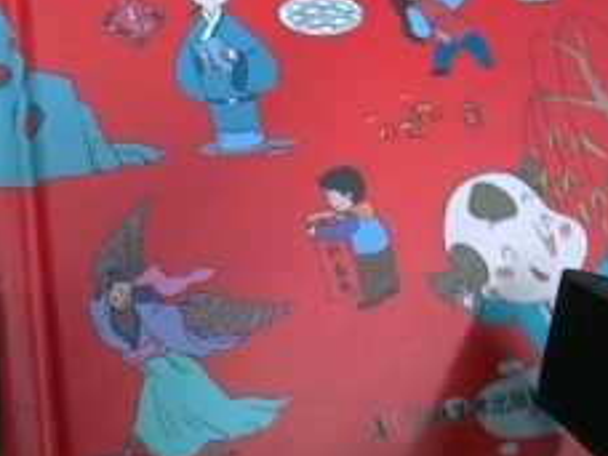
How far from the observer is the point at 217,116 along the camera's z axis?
0.328ft

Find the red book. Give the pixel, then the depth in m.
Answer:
(348, 262), 0.096 m

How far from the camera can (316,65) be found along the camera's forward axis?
108 mm

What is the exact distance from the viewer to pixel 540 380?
9.2cm

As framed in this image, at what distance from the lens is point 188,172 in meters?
0.095

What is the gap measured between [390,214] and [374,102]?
0.022 meters

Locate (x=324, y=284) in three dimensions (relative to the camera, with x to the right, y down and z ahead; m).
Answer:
(0.003, 0.009, 0.094)

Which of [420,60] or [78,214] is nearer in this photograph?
[78,214]

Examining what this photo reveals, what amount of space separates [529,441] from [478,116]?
0.057 metres

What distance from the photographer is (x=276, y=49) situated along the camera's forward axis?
0.108m

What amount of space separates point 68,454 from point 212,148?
5.3 centimetres

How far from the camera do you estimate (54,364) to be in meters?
0.079

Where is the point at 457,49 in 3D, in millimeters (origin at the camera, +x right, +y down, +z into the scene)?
(29, -34, 117)

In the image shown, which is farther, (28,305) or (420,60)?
(420,60)

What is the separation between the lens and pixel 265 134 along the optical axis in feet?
0.330

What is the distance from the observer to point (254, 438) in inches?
3.27

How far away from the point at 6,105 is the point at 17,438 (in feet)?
0.177
